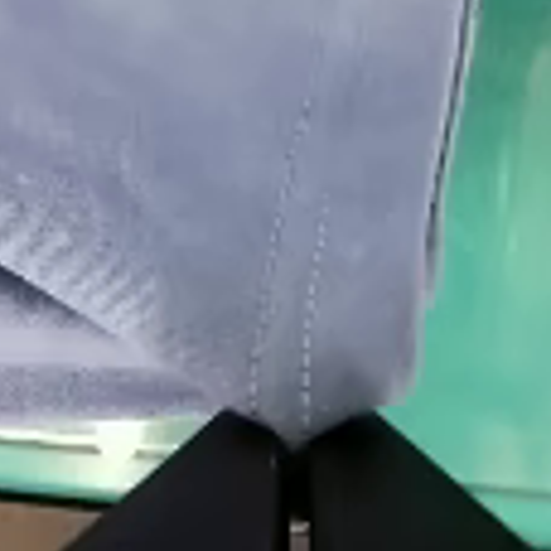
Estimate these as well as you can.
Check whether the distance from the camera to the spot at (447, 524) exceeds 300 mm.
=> No
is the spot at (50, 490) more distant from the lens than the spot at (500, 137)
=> Yes
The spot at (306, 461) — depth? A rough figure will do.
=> 143 mm
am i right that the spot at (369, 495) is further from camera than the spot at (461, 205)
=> No
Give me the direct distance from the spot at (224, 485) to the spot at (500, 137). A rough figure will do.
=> 138 mm
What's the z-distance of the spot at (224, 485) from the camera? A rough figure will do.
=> 125 mm
